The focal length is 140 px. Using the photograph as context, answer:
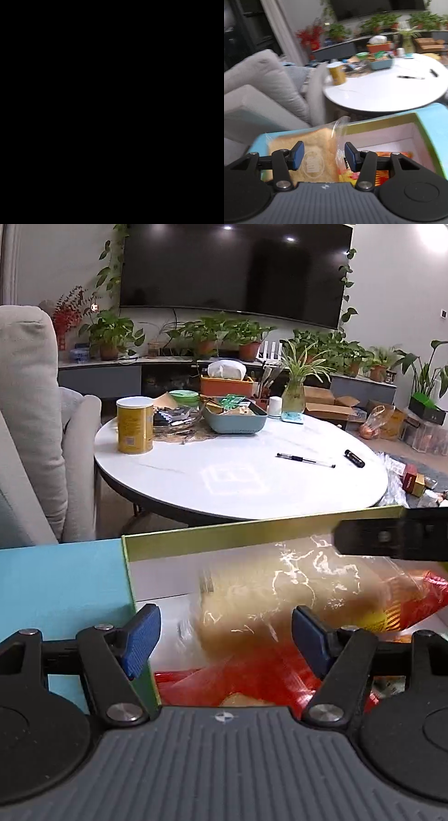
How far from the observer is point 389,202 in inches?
1.71

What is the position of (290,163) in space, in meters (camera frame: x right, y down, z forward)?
(-0.032, 0.037, 0.092)

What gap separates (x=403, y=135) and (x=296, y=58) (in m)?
2.142

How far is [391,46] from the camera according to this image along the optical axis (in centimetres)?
91.1

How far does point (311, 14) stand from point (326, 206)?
2455 millimetres

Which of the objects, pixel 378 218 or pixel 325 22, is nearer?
pixel 378 218

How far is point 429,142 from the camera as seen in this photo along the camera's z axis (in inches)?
6.57

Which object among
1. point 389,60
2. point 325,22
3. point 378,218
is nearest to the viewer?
point 378,218

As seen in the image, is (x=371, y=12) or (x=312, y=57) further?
(x=312, y=57)

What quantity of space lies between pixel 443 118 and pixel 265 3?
7.845ft

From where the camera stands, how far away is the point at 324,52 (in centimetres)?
205.4

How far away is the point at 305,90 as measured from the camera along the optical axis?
698mm

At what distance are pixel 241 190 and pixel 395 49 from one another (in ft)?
3.648

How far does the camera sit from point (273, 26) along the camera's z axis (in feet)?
5.410

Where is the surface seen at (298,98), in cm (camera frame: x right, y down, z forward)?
(-15.2, -5.6, 55.6)

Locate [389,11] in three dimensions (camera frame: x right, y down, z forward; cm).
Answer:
(87.4, -156.3, 164.4)

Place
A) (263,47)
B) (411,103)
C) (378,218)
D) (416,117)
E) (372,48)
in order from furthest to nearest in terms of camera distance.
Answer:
(263,47), (372,48), (411,103), (416,117), (378,218)

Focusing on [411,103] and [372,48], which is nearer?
[411,103]

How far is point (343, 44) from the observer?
195.3 centimetres

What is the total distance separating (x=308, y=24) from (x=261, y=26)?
77.3 centimetres

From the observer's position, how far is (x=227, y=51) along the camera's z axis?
3.379 feet

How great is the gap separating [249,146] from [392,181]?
1416 millimetres

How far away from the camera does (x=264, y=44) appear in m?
1.636
